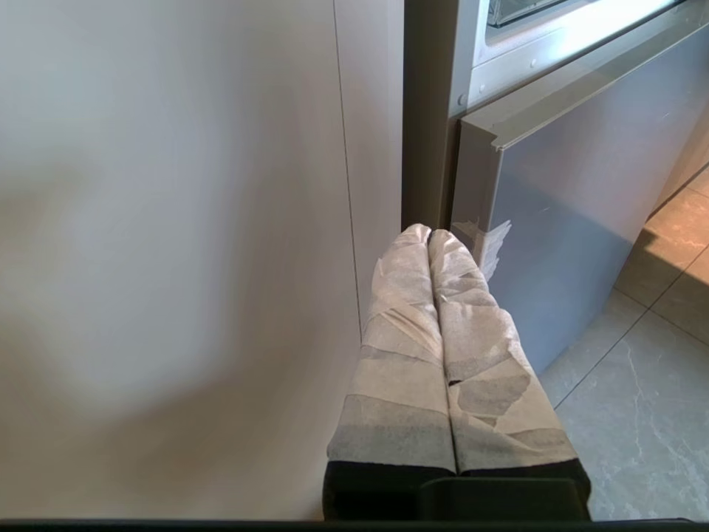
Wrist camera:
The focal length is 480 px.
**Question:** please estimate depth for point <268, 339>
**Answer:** Approximately 476 mm.

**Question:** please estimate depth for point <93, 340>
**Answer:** Approximately 343 mm.

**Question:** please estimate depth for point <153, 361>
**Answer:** Approximately 392 mm.

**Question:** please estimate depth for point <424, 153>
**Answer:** Approximately 479 mm.

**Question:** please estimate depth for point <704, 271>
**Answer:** Approximately 1319 mm.

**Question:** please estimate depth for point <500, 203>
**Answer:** Approximately 452 mm.

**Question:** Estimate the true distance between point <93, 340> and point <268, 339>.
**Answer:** The distance is about 165 mm.

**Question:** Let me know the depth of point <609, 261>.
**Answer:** Roughly 930 mm.

